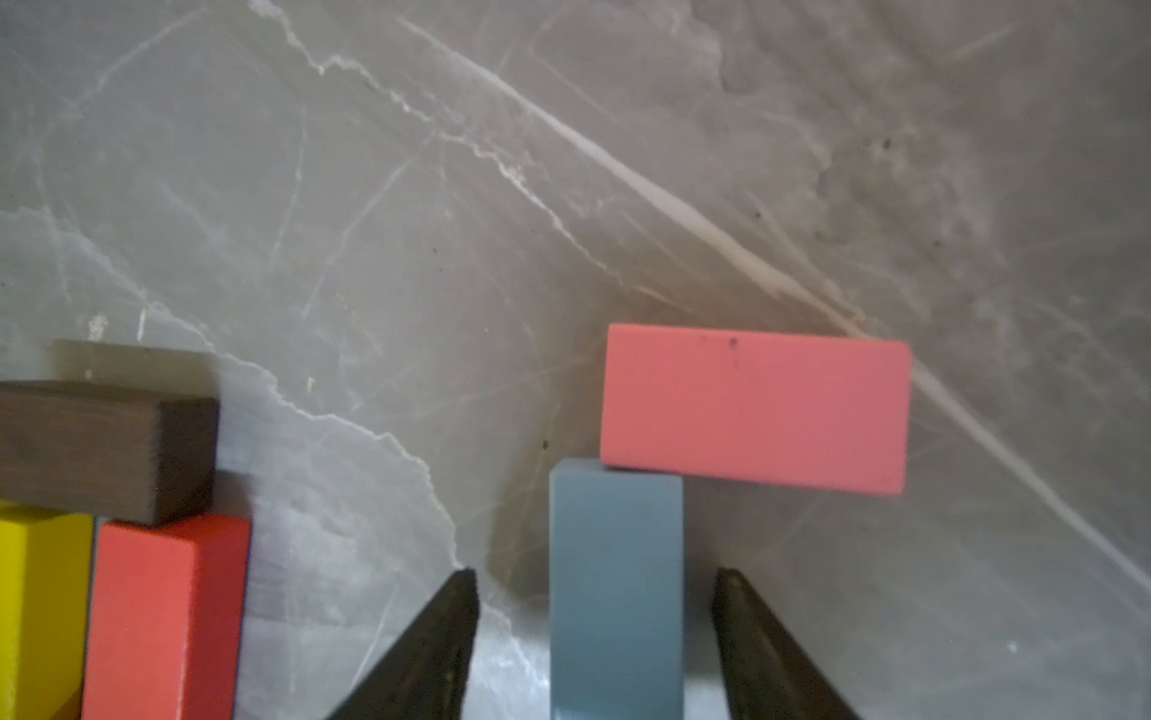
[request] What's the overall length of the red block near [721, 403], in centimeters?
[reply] It's about 6.0 cm long.
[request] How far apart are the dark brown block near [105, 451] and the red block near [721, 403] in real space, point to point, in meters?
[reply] Estimated: 0.154 m.
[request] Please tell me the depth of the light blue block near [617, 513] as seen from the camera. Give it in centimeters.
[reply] About 8.8 cm.
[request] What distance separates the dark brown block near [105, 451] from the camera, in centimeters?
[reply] The depth is 10.4 cm.
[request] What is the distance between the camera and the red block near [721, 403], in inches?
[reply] That's 3.3 in.
